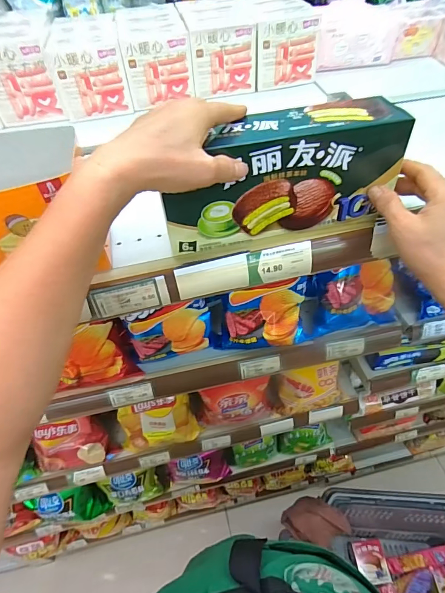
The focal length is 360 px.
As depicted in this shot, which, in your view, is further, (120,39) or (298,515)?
(298,515)

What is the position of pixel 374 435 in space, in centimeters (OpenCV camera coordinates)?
(42.5, 38.6, 100.0)

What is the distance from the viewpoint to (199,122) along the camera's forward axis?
26.6 centimetres

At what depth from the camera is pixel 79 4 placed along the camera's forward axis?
4.707 ft

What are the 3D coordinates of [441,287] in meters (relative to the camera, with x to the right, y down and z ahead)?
(0.192, -0.008, 0.315)

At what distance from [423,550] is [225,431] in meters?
0.857

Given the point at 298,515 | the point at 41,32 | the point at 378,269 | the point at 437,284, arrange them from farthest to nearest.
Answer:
1. the point at 298,515
2. the point at 41,32
3. the point at 378,269
4. the point at 437,284

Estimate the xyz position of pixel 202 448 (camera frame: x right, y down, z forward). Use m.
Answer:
(-0.040, 0.309, 0.730)

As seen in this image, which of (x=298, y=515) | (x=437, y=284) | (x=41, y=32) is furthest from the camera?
(x=298, y=515)

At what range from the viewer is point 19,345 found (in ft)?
0.726

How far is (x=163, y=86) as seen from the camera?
0.606 metres

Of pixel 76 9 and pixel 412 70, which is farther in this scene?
pixel 76 9

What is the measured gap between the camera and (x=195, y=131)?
263mm

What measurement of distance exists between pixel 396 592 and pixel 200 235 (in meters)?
1.285

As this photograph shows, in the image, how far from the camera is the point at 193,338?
486 millimetres

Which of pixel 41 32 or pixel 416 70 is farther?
pixel 416 70

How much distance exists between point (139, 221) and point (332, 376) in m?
0.464

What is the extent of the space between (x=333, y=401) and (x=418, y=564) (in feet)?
2.563

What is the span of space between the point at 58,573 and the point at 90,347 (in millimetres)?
1456

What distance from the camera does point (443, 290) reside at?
314 millimetres

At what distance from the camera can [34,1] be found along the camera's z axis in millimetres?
1383

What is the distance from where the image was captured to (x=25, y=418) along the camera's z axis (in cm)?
23.1

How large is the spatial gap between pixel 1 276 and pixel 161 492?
0.831m
